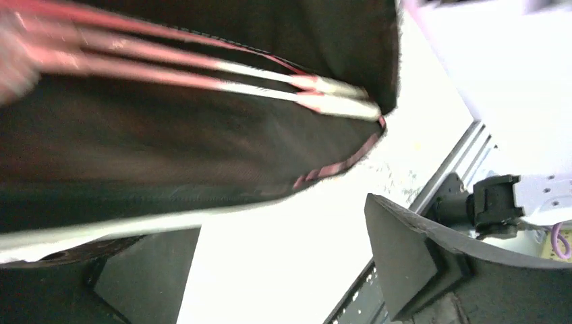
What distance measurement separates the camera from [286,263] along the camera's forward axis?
1.228ft

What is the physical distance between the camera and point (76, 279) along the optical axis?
0.062 m

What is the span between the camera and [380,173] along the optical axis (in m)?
0.494

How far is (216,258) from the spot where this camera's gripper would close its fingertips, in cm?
22.3

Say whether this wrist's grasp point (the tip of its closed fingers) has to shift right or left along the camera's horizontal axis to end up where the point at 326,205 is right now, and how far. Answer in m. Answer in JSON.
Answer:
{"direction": "right", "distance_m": 0.060}

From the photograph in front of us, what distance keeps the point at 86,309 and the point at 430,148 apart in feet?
2.016

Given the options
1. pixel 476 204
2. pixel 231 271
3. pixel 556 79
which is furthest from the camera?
pixel 556 79

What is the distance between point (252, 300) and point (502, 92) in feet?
2.257

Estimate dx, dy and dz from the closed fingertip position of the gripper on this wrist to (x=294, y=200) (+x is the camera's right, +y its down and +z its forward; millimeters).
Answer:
(12, 31, 254)

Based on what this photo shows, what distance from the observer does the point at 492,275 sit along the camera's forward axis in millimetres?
57

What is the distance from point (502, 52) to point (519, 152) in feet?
0.816

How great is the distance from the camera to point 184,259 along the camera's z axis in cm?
12.5

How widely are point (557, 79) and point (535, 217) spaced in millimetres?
372

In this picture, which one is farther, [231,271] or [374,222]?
[231,271]

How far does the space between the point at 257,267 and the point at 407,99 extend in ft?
1.456

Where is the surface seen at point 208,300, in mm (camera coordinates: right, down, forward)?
(-88, 151, 321)

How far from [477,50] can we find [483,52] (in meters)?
0.013

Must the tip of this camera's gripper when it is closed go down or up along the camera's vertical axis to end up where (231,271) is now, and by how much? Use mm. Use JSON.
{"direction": "down", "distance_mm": 106}

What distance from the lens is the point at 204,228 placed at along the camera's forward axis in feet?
1.111

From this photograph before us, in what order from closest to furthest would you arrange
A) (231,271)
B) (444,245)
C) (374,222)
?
(444,245) < (374,222) < (231,271)

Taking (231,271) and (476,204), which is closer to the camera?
(231,271)

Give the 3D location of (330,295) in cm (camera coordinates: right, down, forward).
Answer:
(5.9, 17.7, 39.3)

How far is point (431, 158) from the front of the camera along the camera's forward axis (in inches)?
22.49

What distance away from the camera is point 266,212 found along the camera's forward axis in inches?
14.96

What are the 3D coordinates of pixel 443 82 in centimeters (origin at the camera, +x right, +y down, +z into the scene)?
(36.0, -19.0, 66.4)

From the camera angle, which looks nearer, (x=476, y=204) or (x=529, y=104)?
(x=476, y=204)

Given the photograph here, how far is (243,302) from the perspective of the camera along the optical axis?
338mm
